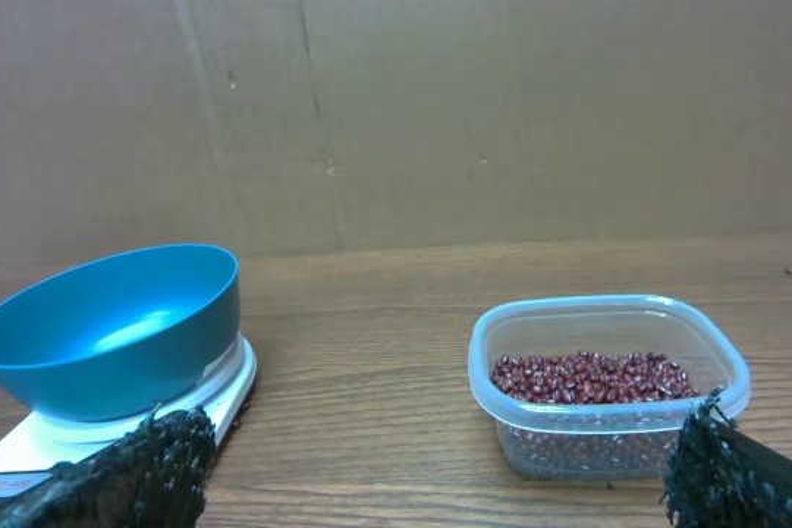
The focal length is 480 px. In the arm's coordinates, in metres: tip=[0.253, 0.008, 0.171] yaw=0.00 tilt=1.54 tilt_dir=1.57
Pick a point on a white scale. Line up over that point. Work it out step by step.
White scale: pixel (49, 440)
Spot straight below the gripper: below the picture
Gap right in the picture: about -0.285 m
Gap up in the picture: about 0.163 m
Picture right, in the arm's axes = (cos(yaw), sin(yaw)) = (cos(0.00), sin(0.00)) = (1.000, 0.000)
Picture up, in the arm's axes = (-sin(yaw), cos(yaw)) = (0.000, 1.000)
Move = gap right * picture right + gap up * picture up = -0.285 * (1.000, 0.000) + 0.163 * (0.000, 1.000) = (-0.285, 0.163) m
Target = tip + move = (0.253, 0.008) + (-0.285, 0.163) = (-0.032, 0.171) m
Distance to move = sqrt((-0.285)^2 + 0.163^2) = 0.328 m
Lined up to begin with (within 0.02 m)? 0.328 >= 0.02, so no
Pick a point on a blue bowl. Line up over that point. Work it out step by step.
Blue bowl: pixel (156, 310)
Spot straight below the gripper: below the picture
Gap right in the picture: about -0.268 m
Gap up in the picture: about 0.282 m
Picture right, in the arm's axes = (cos(yaw), sin(yaw)) = (cos(0.00), sin(0.00)) = (1.000, 0.000)
Picture up, in the arm's axes = (-sin(yaw), cos(yaw)) = (0.000, 1.000)
Move = gap right * picture right + gap up * picture up = -0.268 * (1.000, 0.000) + 0.282 * (0.000, 1.000) = (-0.268, 0.282) m
Target = tip + move = (0.253, 0.008) + (-0.268, 0.282) = (-0.015, 0.290) m
Distance to move = sqrt((-0.268)^2 + 0.282^2) = 0.389 m
Lined up to begin with (within 0.02 m)? 0.389 >= 0.02, so no
